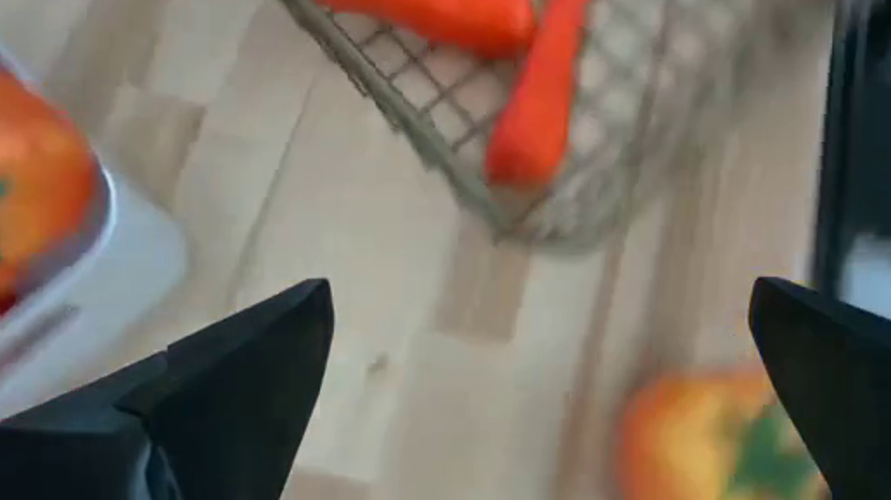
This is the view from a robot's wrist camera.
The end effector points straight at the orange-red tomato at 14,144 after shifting six inches left and one inch up.
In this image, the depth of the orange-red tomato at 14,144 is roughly seven inches.
